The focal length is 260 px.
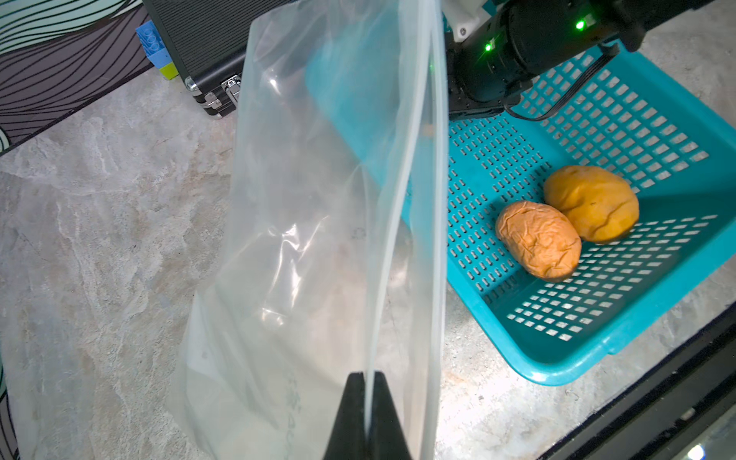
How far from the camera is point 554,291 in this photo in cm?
26.5

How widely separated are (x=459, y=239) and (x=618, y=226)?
0.149m

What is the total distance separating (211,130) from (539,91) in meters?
0.453

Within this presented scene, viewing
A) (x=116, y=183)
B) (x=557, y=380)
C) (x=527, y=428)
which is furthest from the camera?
(x=116, y=183)

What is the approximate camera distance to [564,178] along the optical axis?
0.944 ft

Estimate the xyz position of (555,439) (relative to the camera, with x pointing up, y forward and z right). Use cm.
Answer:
(-19.6, 26.4, 19.8)

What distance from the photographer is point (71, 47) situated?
38.7cm

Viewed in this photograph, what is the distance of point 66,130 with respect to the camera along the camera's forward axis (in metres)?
0.410

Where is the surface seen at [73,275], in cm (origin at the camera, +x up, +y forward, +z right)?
(-5.1, 34.9, -39.4)

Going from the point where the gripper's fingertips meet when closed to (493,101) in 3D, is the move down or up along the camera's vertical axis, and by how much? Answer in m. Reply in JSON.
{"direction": "up", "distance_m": 0.159}

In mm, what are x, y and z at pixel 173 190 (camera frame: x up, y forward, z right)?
(59, 367, -272)

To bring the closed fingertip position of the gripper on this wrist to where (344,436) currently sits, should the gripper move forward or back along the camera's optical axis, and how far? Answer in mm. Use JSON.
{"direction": "back", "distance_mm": 30}

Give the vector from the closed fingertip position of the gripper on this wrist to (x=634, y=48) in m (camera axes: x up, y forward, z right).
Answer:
(0.151, 0.052, 0.155)

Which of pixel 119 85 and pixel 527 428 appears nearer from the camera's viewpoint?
pixel 527 428

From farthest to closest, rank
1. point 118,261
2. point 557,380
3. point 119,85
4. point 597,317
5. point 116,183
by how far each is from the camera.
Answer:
point 119,85 → point 116,183 → point 118,261 → point 597,317 → point 557,380

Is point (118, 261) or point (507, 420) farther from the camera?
point (118, 261)

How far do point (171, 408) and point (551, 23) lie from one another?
48.2 cm

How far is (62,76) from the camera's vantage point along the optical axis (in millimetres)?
403

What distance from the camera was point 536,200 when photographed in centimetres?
31.8

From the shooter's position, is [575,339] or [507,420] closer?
[575,339]

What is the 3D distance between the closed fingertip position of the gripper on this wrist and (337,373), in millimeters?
238

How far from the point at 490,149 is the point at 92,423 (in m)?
0.582

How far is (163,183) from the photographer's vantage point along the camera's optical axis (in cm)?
37.1

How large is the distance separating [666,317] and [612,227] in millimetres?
124

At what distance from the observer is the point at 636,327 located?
0.636 feet

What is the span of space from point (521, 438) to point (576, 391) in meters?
0.075

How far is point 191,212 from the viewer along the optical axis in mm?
357
